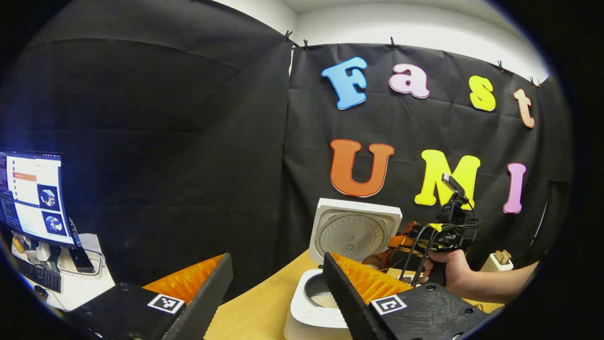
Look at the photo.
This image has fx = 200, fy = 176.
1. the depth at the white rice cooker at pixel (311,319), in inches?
That's 10.2 in.
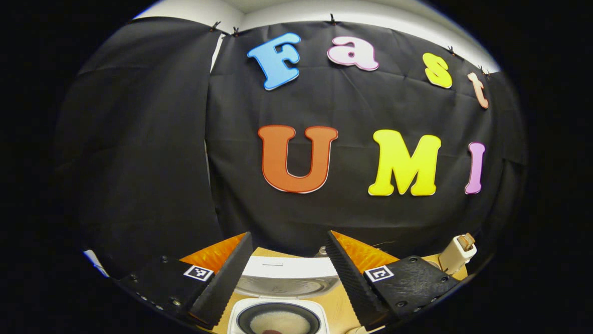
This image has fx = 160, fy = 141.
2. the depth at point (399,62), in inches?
That's 17.3 in.
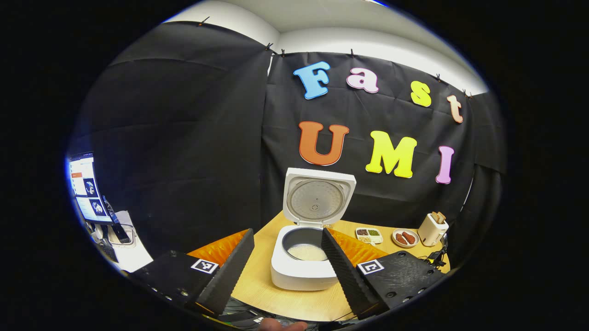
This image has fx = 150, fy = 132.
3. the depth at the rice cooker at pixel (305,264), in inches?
That's 10.8 in.
